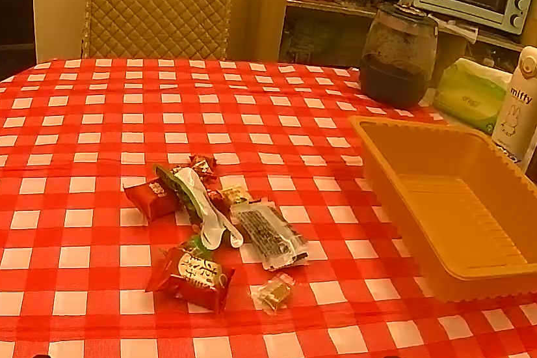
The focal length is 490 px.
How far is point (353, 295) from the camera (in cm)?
41.6
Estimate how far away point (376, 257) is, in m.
0.459
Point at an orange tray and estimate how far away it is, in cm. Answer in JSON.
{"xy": [478, 228], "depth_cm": 51.7}
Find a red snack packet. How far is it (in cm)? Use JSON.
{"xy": [185, 275], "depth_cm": 37.7}
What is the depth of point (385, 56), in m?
0.719
